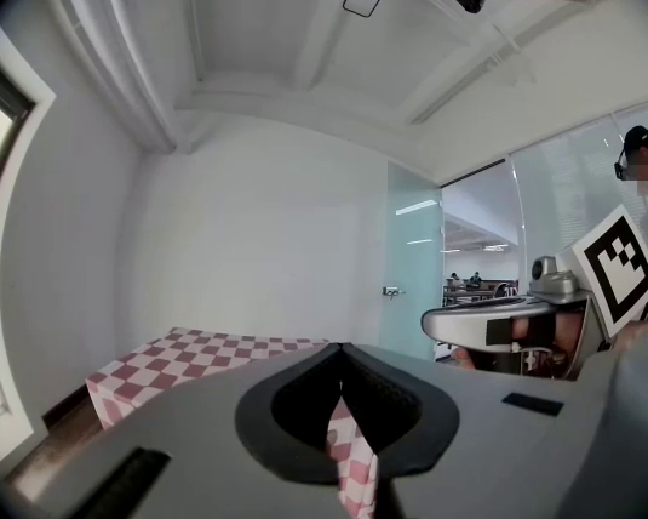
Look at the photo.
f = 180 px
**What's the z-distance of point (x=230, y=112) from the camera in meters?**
1.40

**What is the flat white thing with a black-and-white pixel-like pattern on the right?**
A square visual marker

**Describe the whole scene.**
A gray gripper with dark fingertips is in the foreground of a white-walled room, with a table covered in a pink and white checked cloth beyond it. On the right, a person wearing dark headgear is partly visible near another handheld device with a black-and-white marker. An open glass door behind leads to a larger room with desks and people.

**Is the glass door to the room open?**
Yes, it is open.

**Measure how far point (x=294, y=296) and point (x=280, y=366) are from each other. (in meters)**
1.46

